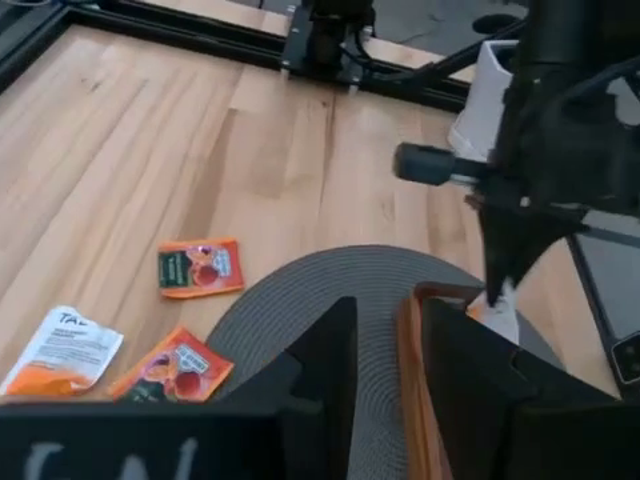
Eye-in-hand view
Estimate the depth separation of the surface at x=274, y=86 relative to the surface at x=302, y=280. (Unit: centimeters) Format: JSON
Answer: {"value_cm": 20.6}
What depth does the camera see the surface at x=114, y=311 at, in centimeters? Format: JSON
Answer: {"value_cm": 38.8}
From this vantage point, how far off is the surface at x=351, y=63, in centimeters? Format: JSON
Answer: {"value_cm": 67.4}
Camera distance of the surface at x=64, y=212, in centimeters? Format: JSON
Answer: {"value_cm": 44.3}
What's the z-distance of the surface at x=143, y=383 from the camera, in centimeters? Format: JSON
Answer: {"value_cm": 35.0}
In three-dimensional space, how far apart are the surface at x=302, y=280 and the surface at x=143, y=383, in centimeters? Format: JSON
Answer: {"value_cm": 16.7}
